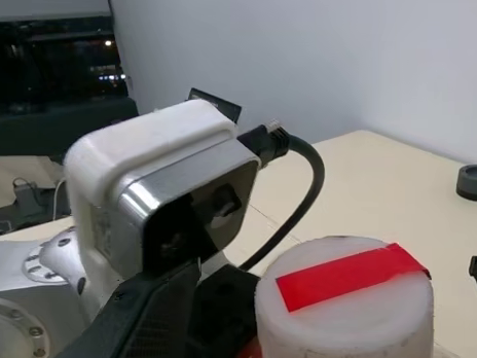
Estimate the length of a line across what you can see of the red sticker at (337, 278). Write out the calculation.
Actual size ≈ 3.3 cm
Opposite edges: (280, 293), (414, 258)
Size in the image = √((414 − 280)² + (293 − 258)²) = 138 px
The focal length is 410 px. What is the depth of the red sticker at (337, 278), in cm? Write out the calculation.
Distance = focal length × actual size / size in the image = 410 × 3.3 / 138 = 9.8 cm
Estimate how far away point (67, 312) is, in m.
0.182
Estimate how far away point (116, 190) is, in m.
0.099
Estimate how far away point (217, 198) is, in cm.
11.6
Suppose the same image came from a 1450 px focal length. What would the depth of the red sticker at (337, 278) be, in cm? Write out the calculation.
Distance = focal length × actual size / size in the image = 1450 × 3.3 / 138 = 34.7 cm
